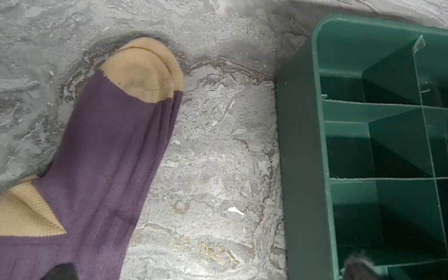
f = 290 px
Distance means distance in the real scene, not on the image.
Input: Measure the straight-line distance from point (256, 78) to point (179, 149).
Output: roughly 10.6 centimetres
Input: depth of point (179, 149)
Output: roughly 26.9 centimetres
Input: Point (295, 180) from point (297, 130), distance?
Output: roughly 4.2 centimetres
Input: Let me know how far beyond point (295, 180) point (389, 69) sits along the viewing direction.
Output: roughly 3.9 centimetres
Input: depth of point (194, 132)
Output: roughly 27.5 centimetres
